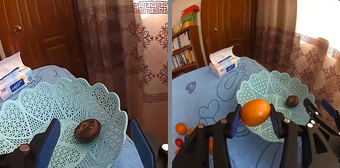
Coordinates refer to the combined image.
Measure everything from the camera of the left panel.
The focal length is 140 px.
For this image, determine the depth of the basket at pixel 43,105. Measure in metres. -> 0.25
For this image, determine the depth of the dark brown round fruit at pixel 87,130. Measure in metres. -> 0.18
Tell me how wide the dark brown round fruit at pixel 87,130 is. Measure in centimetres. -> 4
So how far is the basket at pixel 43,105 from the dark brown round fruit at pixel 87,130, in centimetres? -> 12
